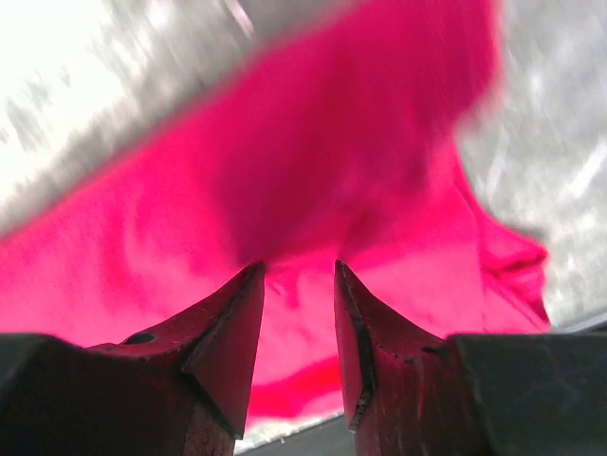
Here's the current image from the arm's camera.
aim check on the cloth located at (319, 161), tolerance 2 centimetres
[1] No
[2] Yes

[1]

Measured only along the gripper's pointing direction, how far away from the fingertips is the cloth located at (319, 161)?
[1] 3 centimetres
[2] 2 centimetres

[2]

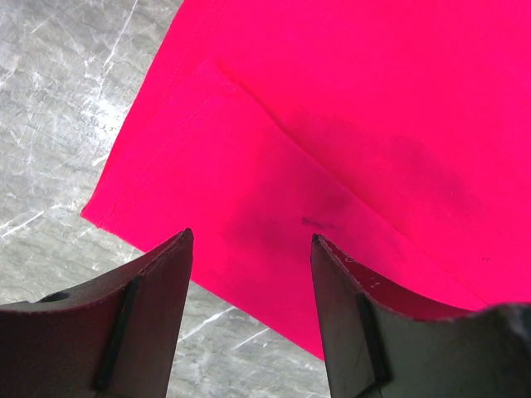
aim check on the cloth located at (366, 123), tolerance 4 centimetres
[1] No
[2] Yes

[1]

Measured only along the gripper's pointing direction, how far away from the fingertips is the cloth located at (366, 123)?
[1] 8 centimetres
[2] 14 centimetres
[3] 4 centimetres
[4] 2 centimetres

[1]

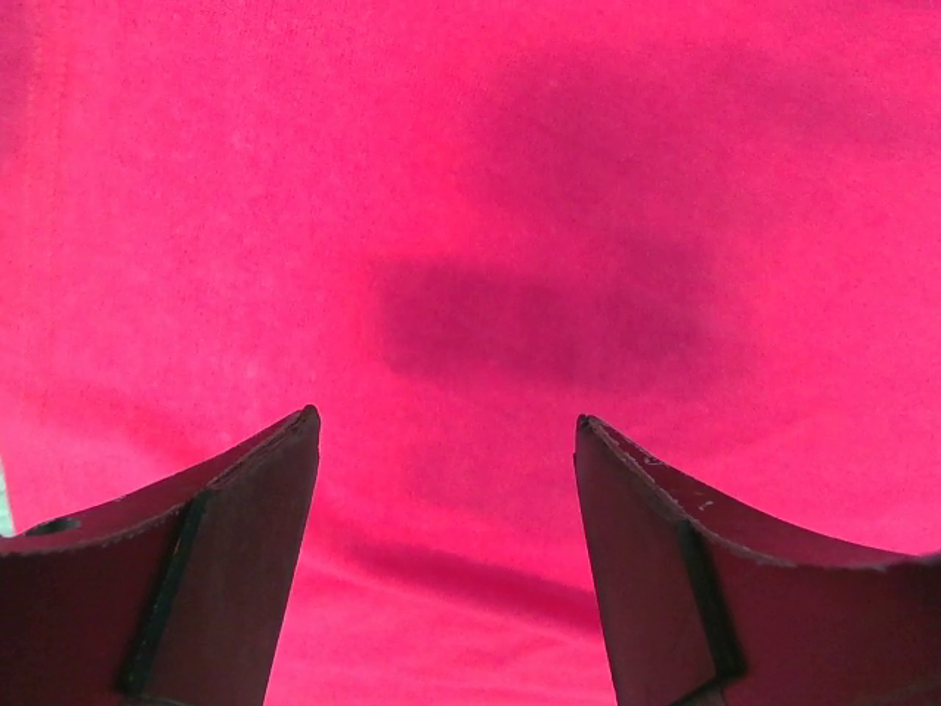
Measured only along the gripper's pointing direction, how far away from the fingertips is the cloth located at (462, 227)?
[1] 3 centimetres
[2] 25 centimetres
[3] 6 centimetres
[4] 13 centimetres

[3]

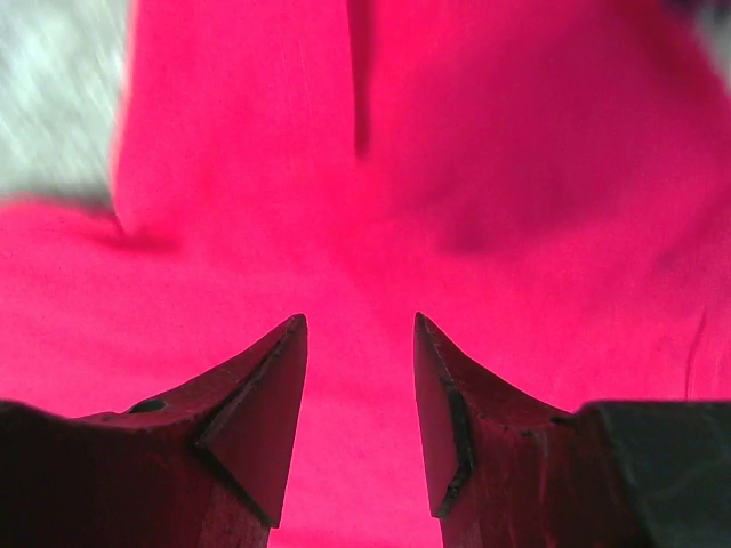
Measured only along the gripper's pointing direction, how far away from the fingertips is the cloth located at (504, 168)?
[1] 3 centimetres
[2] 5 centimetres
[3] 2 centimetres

[2]

